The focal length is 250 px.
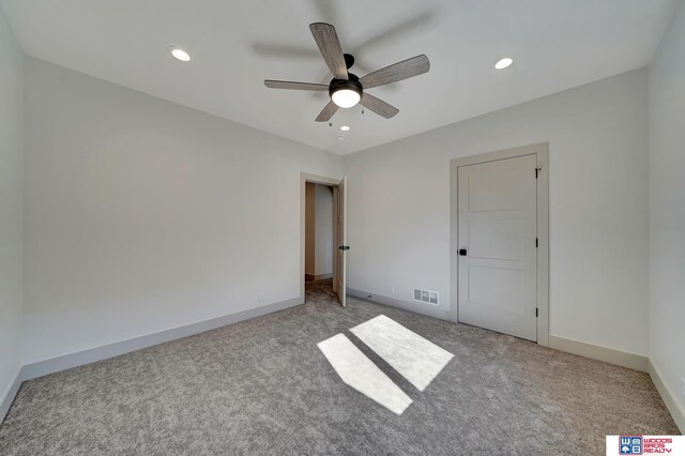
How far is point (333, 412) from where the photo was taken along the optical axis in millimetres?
1741

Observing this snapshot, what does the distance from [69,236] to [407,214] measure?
154 inches

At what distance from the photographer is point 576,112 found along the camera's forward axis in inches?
100

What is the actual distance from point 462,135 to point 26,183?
179 inches

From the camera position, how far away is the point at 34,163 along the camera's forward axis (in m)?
2.13

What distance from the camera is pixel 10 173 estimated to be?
185 centimetres

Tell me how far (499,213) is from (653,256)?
125 centimetres

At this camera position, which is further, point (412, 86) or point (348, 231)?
point (348, 231)

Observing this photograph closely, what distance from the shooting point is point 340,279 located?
4.23 m

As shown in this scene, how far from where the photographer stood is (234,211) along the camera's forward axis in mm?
3395

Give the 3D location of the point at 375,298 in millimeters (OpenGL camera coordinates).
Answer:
(570, -1224, -4332)

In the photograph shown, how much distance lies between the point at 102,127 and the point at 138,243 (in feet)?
3.88

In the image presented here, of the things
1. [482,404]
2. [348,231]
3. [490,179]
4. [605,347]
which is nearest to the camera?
[482,404]

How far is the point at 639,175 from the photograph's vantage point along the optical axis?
2244 mm

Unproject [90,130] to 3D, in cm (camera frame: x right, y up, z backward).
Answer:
(-242, 94, -238)

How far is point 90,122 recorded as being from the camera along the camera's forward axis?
7.81ft

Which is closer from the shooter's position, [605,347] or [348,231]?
[605,347]

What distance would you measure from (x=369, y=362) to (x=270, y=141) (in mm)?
3241

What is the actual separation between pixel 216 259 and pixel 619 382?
419 centimetres

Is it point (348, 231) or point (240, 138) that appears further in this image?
point (348, 231)

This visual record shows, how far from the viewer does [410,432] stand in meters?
1.58

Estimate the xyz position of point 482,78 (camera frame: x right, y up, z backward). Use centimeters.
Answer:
(135, 144, -240)

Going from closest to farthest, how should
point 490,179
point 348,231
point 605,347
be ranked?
point 605,347 < point 490,179 < point 348,231
